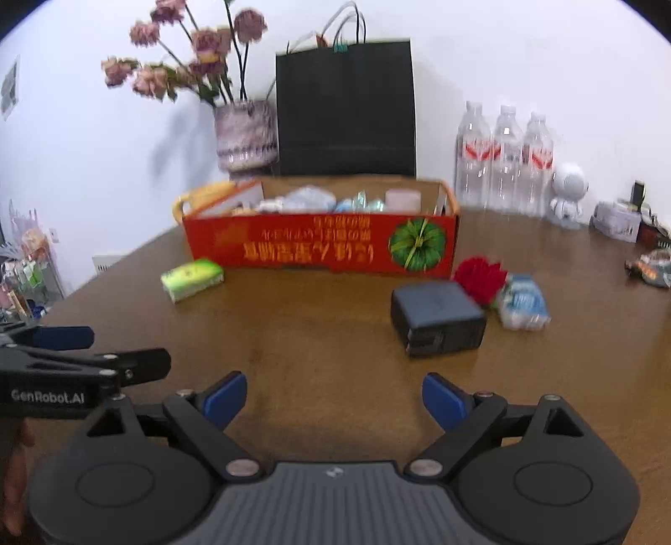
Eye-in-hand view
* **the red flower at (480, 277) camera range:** 25.5 centimetres
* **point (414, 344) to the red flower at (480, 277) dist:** 10.3 centimetres
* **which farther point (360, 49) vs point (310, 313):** point (360, 49)
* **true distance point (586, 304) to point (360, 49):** 50.1 centimetres
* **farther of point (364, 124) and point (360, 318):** point (364, 124)
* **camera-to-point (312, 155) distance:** 51.8 centimetres
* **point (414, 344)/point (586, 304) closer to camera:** point (414, 344)
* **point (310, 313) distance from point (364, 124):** 36.8 centimetres
